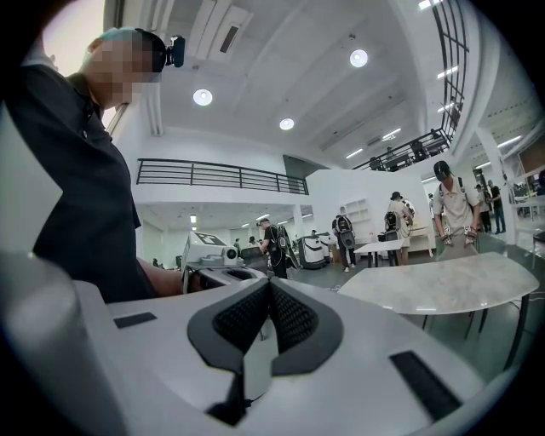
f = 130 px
### Which sits closer to the camera, point (333, 279) or point (333, 197), in this frame?
point (333, 279)

### i need the depth for point (328, 164)
(Unit: meters) Just the number.
6.48

### Going by depth from the camera, is point (189, 255) the nearer one relative to point (343, 115)?
Yes.

### Which object, point (262, 99) or point (261, 140), has more distance to the camera?
point (261, 140)

### Work out how far point (262, 99) is from point (261, 140). (Unit: meters) Just the number.
1.52

